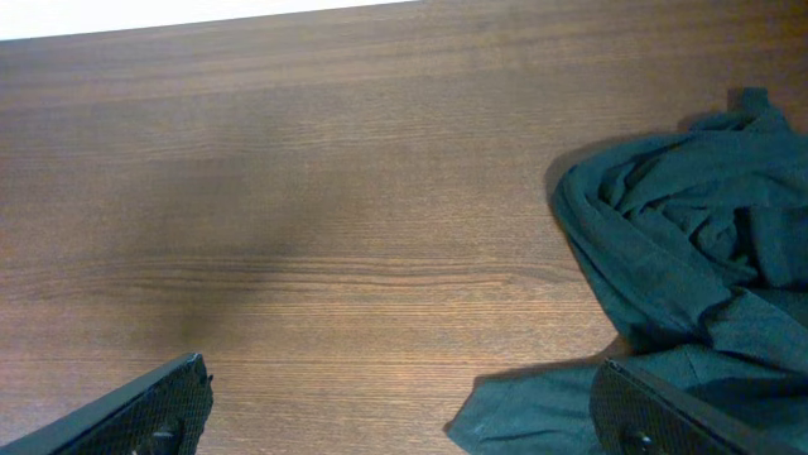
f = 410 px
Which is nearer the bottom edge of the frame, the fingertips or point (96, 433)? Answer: point (96, 433)
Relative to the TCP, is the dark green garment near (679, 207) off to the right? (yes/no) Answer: yes
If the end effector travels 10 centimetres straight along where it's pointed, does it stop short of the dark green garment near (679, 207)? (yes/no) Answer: yes
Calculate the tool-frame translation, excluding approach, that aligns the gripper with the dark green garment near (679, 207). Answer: right: 25.0 centimetres, down: 6.6 centimetres
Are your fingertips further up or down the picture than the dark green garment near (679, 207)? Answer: down
